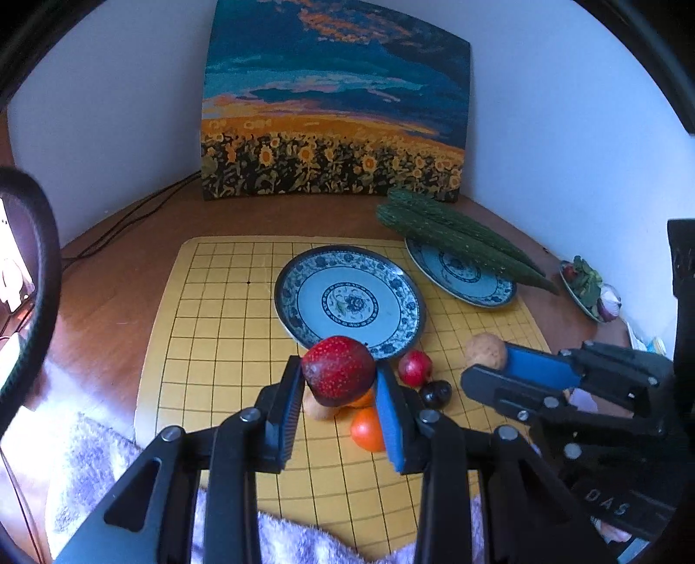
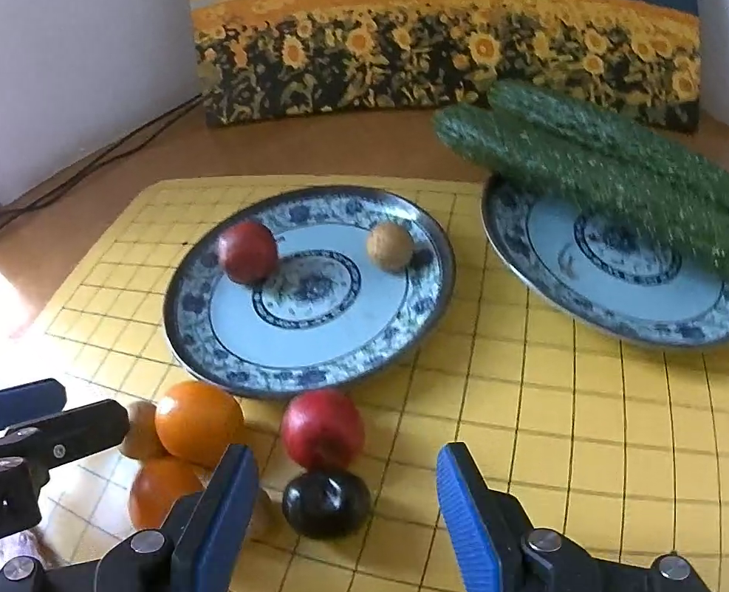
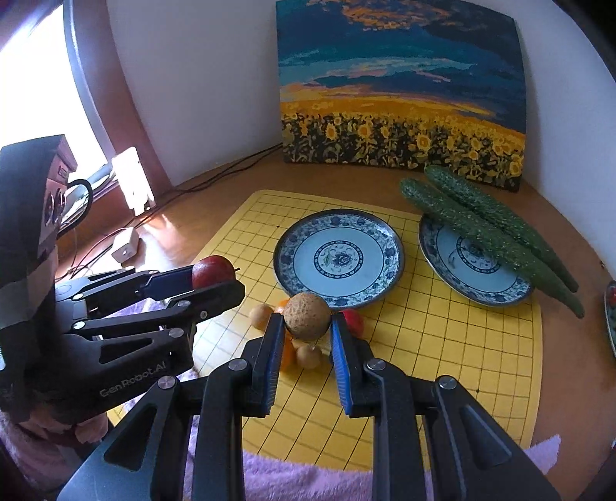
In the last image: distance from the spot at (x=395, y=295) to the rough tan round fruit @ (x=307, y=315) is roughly 15.5 cm
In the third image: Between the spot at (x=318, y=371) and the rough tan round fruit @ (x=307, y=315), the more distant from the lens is the spot at (x=318, y=371).
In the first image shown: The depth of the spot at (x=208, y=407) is 17.4 cm.
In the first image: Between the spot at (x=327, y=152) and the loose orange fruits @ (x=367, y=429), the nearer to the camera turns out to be the loose orange fruits @ (x=367, y=429).
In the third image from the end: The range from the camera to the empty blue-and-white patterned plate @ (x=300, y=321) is 23.6 cm.
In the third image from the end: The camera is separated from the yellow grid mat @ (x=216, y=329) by 22.1 cm.
